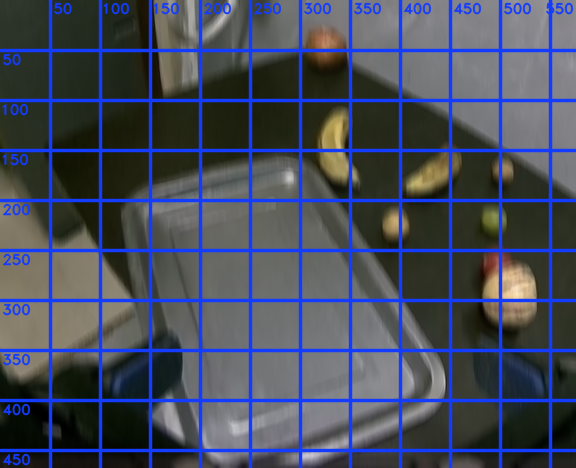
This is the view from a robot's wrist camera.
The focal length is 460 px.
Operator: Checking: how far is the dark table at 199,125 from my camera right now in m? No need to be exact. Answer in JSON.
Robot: {"value_m": 0.56}
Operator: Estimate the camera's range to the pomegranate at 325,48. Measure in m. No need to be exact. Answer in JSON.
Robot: {"value_m": 0.65}
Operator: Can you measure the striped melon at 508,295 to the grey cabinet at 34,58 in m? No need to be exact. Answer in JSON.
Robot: {"value_m": 1.18}
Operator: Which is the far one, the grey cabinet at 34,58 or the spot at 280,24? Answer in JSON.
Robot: {"value": "grey cabinet at 34,58"}
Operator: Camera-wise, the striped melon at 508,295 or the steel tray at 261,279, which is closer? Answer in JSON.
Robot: {"value": "striped melon"}
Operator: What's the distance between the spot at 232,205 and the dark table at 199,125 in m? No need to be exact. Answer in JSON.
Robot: {"value_m": 0.16}
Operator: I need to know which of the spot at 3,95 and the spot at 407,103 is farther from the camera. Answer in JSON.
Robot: {"value": "spot at 3,95"}
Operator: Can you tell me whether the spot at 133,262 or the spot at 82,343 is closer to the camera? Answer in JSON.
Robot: {"value": "spot at 133,262"}
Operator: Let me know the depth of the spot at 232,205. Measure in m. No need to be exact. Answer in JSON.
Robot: {"value_m": 0.46}
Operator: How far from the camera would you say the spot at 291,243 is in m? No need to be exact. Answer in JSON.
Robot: {"value_m": 0.43}
